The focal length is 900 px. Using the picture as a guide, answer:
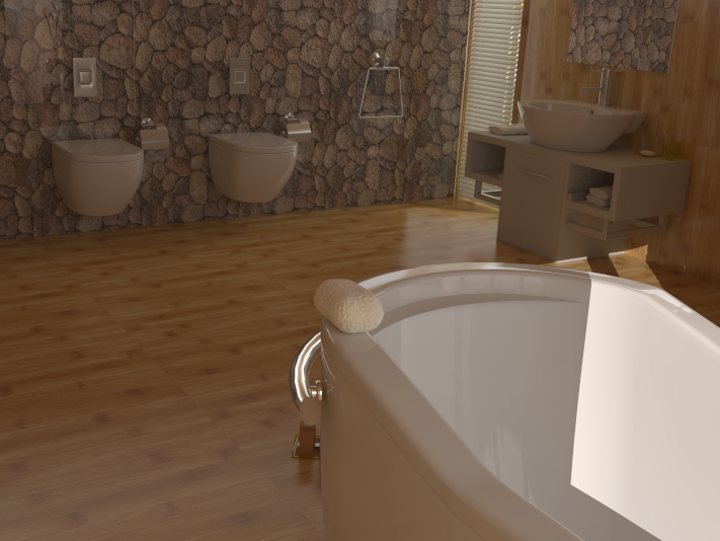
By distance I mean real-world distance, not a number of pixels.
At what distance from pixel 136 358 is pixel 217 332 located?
388mm

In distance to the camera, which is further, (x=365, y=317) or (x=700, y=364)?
(x=700, y=364)

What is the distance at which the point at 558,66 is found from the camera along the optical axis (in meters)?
5.24

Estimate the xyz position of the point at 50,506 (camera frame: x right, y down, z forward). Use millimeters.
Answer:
(-803, 610, 2301)

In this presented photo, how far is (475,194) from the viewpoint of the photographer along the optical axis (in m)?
5.27

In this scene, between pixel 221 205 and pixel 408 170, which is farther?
pixel 408 170

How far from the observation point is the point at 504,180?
5.01 meters

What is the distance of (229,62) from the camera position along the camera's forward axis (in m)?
4.97

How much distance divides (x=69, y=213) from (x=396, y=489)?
3.65 m

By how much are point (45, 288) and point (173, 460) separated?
166 cm

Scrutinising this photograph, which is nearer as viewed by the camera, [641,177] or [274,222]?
[641,177]

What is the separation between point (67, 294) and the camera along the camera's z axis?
152 inches

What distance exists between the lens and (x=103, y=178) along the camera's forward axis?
14.0 ft

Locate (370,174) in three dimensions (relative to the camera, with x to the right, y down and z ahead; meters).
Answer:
(0.06, -0.61, 5.71)

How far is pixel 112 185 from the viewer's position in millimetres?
4320

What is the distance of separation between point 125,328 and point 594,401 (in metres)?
2.01

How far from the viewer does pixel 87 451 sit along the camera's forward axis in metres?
2.58

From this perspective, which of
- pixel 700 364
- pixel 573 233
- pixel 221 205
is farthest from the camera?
pixel 221 205

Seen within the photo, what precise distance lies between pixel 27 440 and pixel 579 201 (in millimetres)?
3021

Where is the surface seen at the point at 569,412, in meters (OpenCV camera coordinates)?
(0.50, 0.34, 2.17)

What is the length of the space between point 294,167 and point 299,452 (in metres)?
2.54

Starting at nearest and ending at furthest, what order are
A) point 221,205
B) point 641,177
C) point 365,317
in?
point 365,317 → point 641,177 → point 221,205

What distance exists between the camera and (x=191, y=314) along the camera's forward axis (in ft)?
12.1
